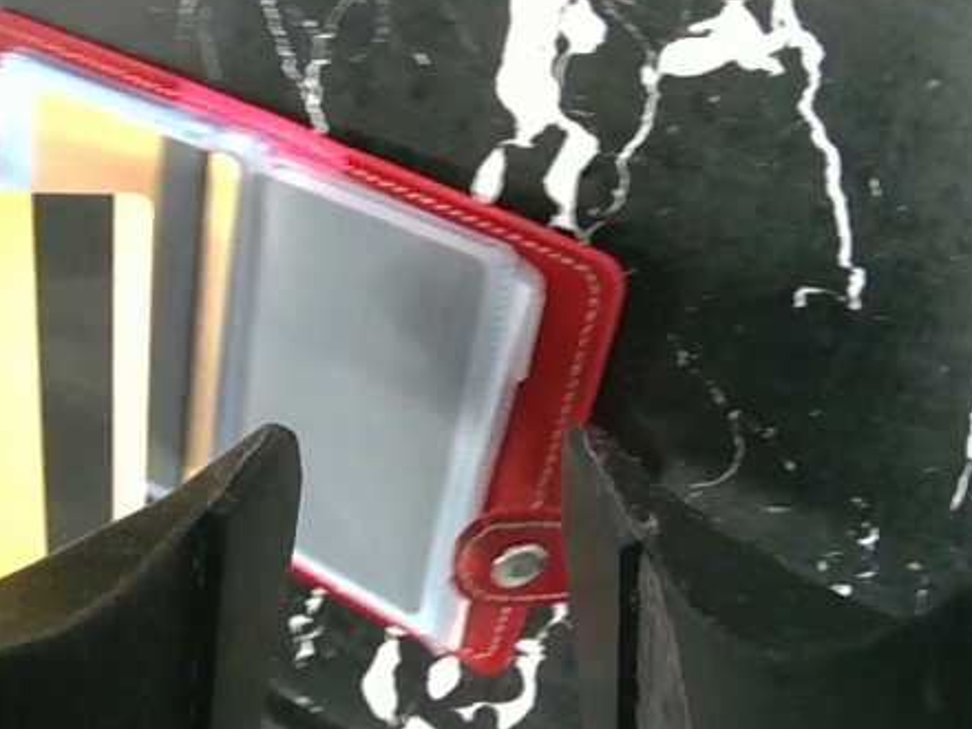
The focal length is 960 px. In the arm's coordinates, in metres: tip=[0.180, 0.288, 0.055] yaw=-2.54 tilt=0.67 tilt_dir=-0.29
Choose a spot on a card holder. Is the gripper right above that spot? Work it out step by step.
Card holder: at (385, 319)
Spot straight below the gripper: (504, 377)
Gap right in the picture ≈ -0.024 m
Gap up in the picture ≈ 0.007 m
Picture right, in the arm's axes = (cos(yaw), sin(yaw)) = (cos(-2.54), sin(-2.54)) = (-0.824, -0.566)
Picture up, in the arm's axes = (-sin(yaw), cos(yaw)) = (0.566, -0.824)
Move = gap right * picture right + gap up * picture up = -0.024 * (-0.824, -0.566) + 0.007 * (0.566, -0.824) = (0.024, 0.008) m
Goal = tip + move = (0.180, 0.288) + (0.024, 0.008) = (0.204, 0.296) m
Distance to move = sqrt(0.024^2 + 0.008^2) = 0.025 m
Lined up (within 0.02 m)? 0.025 >= 0.02, so no
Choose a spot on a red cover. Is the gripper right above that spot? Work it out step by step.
Red cover: at (522, 518)
Spot straight below the gripper: (504, 377)
Gap right in the picture ≈ 0.005 m
Gap up in the picture ≈ -0.028 m
Picture right, in the arm's axes = (cos(yaw), sin(yaw)) = (cos(-2.54), sin(-2.54)) = (-0.824, -0.566)
Picture up, in the arm's axes = (-sin(yaw), cos(yaw)) = (0.566, -0.824)
Move = gap right * picture right + gap up * picture up = 0.005 * (-0.824, -0.566) + (-0.028) * (0.566, -0.824) = (-0.020, 0.020) m
Goal = tip + move = (0.180, 0.288) + (-0.020, 0.020) = (0.160, 0.308) m
Distance to move = sqrt((-0.020)^2 + 0.020^2) = 0.028 m
Lined up (within 0.02 m)? 0.028 >= 0.02, so no
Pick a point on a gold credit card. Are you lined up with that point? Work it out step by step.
Gold credit card: at (7, 275)
Spot straight below the gripper: (504, 377)
Gap right in the picture ≈ -0.068 m
Gap up in the picture ≈ 0.023 m
Picture right, in the arm's axes = (cos(yaw), sin(yaw)) = (cos(-2.54), sin(-2.54)) = (-0.824, -0.566)
Picture up, in the arm's axes = (-sin(yaw), cos(yaw)) = (0.566, -0.824)
Move = gap right * picture right + gap up * picture up = -0.068 * (-0.824, -0.566) + 0.023 * (0.566, -0.824) = (0.069, 0.020) m
Goal = tip + move = (0.180, 0.288) + (0.069, 0.020) = (0.249, 0.308) m
Distance to move = sqrt(0.069^2 + 0.020^2) = 0.072 m
Lined up (within 0.02 m)? 0.072 >= 0.02, so no
